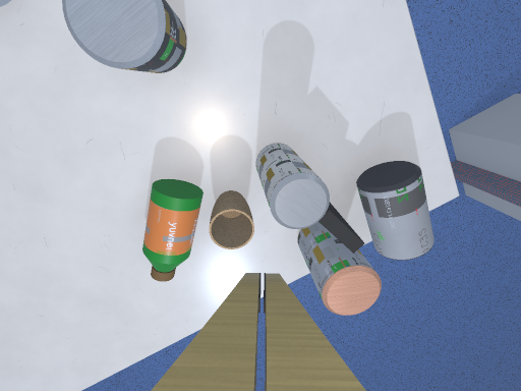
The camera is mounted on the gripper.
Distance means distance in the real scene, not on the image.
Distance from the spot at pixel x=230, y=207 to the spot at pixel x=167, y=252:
9.5 cm
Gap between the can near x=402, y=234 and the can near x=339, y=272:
3.0 cm
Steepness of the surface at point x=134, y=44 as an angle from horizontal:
0 degrees
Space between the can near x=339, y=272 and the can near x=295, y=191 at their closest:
7.1 cm
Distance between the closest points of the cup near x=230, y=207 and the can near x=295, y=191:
3.0 cm
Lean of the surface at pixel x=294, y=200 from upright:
90 degrees
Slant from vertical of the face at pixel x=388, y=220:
51 degrees
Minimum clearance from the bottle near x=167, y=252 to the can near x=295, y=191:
7.0 cm
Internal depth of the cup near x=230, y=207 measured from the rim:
6.7 cm
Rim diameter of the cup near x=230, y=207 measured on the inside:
4.5 cm
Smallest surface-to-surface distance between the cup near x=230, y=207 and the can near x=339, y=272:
8.0 cm
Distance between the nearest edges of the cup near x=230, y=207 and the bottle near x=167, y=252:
1.5 cm
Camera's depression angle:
67 degrees
